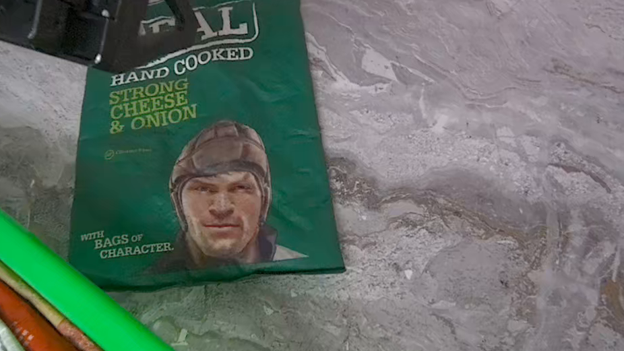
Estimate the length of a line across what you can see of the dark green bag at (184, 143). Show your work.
Real span ≈ 19.0 cm
Endpoints: (77, 159), (318, 124)
Span in pixels = sqrt((318 - 77)^2 + (159 - 124)^2) = 244 px
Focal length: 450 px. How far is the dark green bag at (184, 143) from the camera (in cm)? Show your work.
Depth = focal length * real span / span in pixels = 450 * 19.0 / 244 = 35.0 cm
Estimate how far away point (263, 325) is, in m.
0.296
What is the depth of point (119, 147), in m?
0.354
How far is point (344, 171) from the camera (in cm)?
33.2
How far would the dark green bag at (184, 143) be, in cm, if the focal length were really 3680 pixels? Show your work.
Depth = focal length * real span / span in pixels = 3680 * 19.0 / 244 = 286.6 cm
